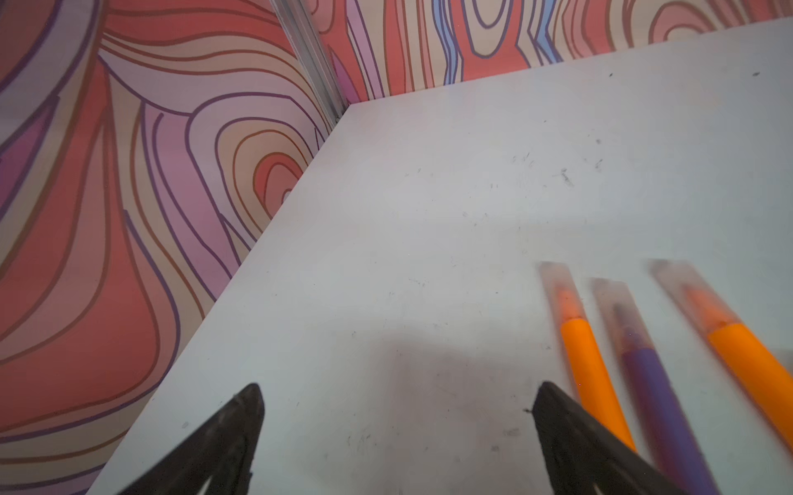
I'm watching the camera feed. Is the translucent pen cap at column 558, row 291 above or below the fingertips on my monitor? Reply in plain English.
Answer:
In the shot, the translucent pen cap at column 558, row 291 is above the fingertips.
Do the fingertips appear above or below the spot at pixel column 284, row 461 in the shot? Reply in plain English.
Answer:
The fingertips appear above the spot at pixel column 284, row 461 in the shot.
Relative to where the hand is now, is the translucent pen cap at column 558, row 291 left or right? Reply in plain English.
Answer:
Looks like right.
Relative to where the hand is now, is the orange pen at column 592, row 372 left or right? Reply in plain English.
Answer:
Looks like right.
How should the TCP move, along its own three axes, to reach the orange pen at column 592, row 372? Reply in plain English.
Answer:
In the end effector's own frame, reaching the orange pen at column 592, row 372 takes a move of 9.5 centimetres to the right, 2.5 centimetres down and 3.1 centimetres forward.
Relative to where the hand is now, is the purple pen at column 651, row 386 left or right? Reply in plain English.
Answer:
Looks like right.
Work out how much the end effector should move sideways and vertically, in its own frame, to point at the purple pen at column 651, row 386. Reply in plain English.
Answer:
It's 11.7 centimetres to the right and 2.5 centimetres down.
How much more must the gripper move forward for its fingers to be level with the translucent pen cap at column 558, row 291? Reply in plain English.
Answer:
Estimated 7.8 centimetres.
